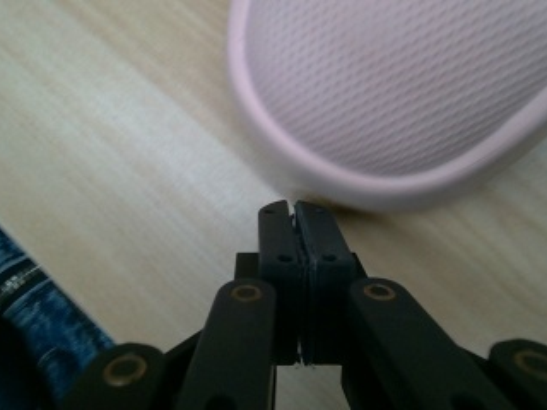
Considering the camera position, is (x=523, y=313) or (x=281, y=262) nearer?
(x=281, y=262)

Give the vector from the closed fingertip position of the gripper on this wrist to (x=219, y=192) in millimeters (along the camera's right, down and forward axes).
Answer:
(-23, -11, 10)

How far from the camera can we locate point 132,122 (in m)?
0.13

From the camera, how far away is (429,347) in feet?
0.19

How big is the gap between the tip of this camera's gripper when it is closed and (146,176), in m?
0.06

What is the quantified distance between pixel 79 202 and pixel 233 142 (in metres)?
0.06

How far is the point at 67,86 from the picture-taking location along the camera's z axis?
133 mm

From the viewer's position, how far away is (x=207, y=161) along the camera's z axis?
0.12 metres

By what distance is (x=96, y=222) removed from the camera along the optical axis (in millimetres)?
134

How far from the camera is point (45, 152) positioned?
137 mm

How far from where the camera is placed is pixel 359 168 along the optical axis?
109 millimetres

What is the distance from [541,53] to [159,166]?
11.2 centimetres

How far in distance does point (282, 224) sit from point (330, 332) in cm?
2.7

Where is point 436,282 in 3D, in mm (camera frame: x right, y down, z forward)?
(48, 23, 110)

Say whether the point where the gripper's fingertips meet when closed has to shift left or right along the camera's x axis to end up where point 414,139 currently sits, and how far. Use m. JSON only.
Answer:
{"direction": "right", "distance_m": 0.033}

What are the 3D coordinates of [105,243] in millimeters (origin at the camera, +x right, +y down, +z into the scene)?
(-62, 14, 134)

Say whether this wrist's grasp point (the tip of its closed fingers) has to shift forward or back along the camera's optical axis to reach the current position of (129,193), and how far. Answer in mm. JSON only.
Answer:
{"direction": "forward", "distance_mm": 18}

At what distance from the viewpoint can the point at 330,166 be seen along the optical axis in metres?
0.11

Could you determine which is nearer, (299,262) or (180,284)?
(299,262)

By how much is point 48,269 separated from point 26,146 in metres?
0.05

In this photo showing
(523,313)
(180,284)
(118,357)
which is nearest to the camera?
(118,357)

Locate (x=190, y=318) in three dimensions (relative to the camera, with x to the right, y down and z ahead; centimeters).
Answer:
(-2.9, 4.0, 12.9)

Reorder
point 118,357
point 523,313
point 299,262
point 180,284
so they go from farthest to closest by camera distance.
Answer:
point 180,284
point 523,313
point 299,262
point 118,357

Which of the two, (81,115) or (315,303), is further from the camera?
(81,115)

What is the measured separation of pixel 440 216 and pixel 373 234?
0.02m

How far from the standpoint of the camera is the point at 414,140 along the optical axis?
10.2 cm
